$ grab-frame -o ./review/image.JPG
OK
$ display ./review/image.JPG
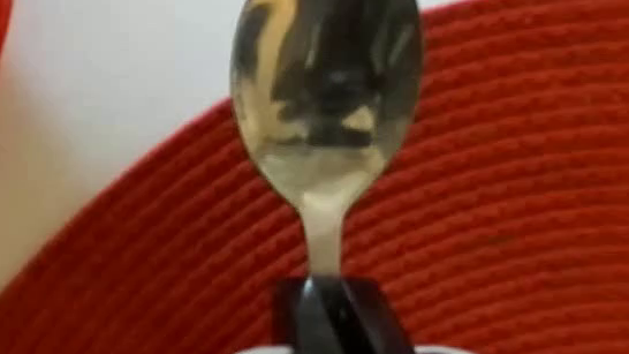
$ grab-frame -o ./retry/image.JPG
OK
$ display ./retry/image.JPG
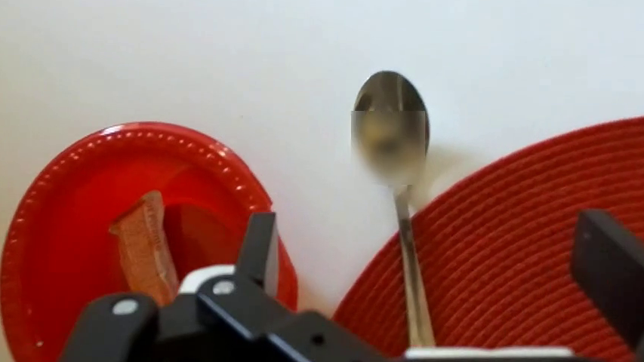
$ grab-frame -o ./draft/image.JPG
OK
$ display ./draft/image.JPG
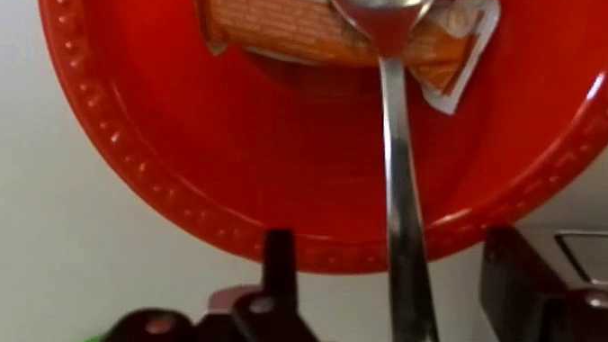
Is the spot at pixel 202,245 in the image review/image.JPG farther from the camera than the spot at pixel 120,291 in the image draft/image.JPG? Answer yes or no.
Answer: No.
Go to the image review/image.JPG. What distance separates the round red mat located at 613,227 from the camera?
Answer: 8.3 inches.
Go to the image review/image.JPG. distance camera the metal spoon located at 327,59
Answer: 6.3 inches.
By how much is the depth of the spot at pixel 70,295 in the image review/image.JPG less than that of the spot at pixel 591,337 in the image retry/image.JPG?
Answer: 2.5 inches.
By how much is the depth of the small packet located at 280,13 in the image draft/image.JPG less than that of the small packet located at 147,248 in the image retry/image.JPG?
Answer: 4.1 inches.
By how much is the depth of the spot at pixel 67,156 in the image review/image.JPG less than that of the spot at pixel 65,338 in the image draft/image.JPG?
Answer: 2.7 inches.
